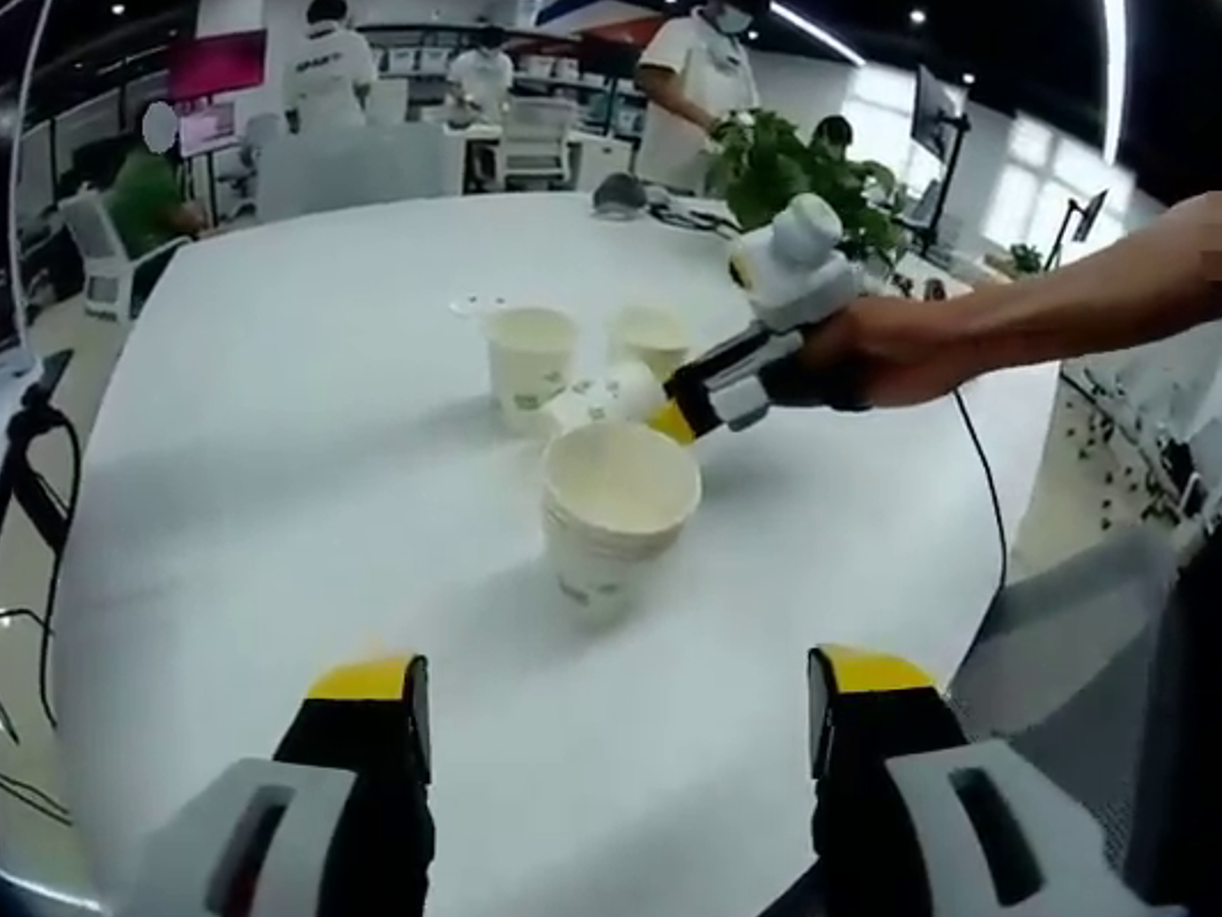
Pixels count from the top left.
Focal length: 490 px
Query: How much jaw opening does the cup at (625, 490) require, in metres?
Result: 0.067
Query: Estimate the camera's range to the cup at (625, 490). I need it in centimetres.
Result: 23.4
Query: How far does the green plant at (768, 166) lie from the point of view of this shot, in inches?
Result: 27.5
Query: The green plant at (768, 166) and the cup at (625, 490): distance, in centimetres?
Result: 71.5
